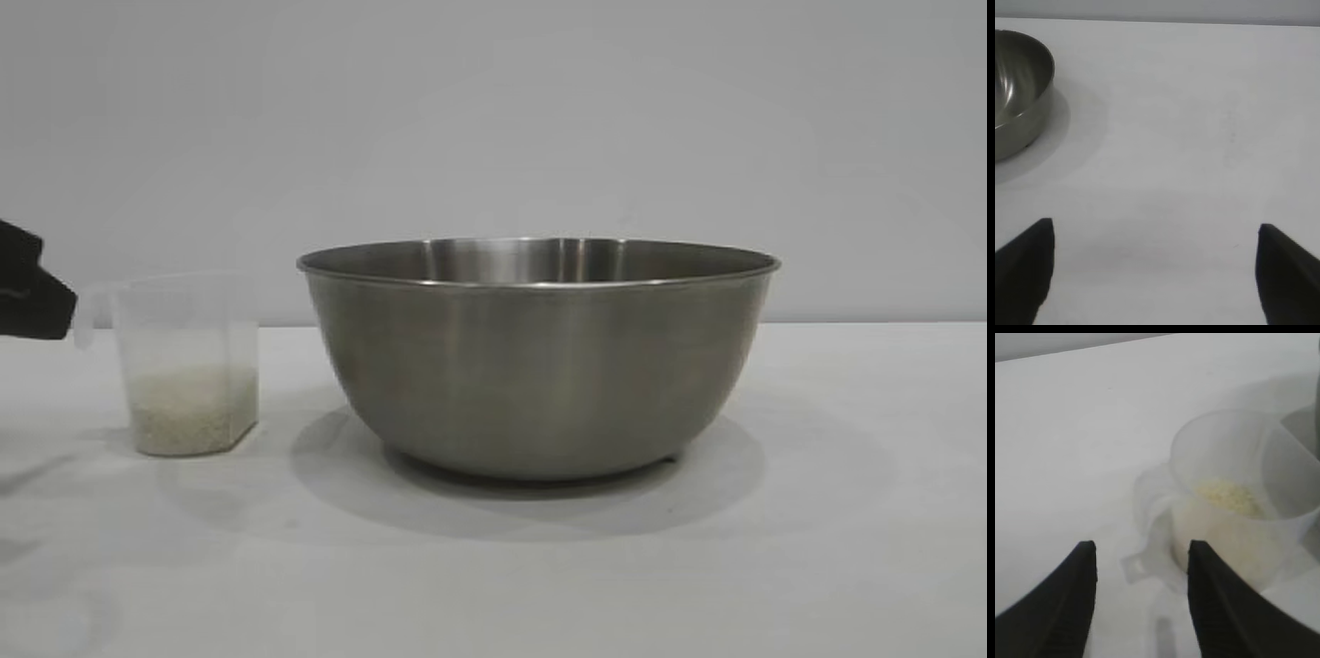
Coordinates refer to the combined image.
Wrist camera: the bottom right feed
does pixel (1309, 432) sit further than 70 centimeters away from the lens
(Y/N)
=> N
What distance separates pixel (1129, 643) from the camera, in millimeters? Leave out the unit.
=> 174
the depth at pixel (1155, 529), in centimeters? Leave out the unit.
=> 22.2
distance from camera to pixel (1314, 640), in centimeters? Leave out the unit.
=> 6.9
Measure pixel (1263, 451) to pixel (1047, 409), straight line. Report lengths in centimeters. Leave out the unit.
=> 18.7
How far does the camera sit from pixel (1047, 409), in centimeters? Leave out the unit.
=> 30.6
